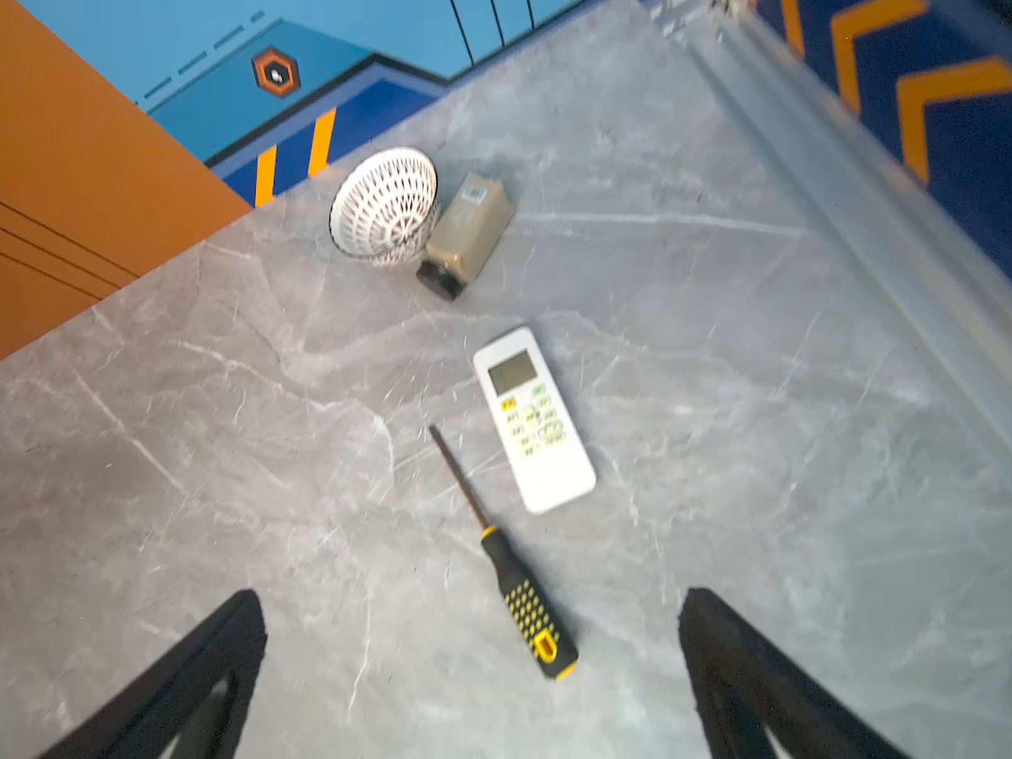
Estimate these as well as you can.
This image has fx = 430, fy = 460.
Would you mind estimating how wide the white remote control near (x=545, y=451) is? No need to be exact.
5 centimetres
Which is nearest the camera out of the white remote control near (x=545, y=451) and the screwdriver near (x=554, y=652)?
The screwdriver
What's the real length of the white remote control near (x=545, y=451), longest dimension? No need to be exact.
13 centimetres
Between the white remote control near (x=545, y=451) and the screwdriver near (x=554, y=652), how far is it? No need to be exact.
12 centimetres
